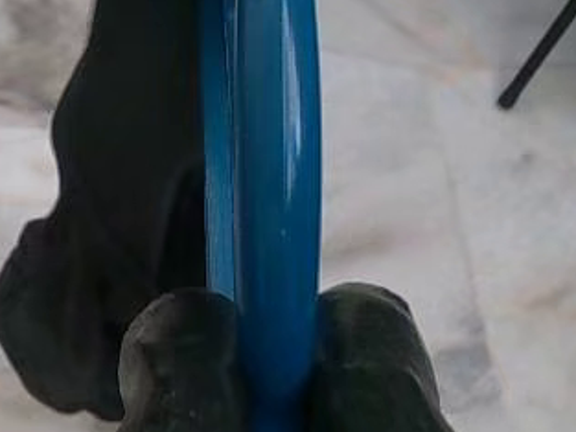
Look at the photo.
(1) Verify: point 392,234 has smaller depth from the camera than point 278,45. Yes or no?
Solution: No
(2) Give me the depth of point 521,289. Report lengths in inches. Tell me briefly.
Solution: From where the picture was taken, point 521,289 is about 38.1 in away.
(3) Distance from camera: which is greater, point 506,386 or point 435,124? Tell me briefly.
Solution: Of point 506,386 and point 435,124, the more distant from the viewpoint is point 435,124.
(4) Let me check the distance from point 545,328 to point 435,124. Report lengths in inches. Tell me briefly.
Solution: Measured point to point, point 545,328 and point 435,124 are 12.9 in apart.
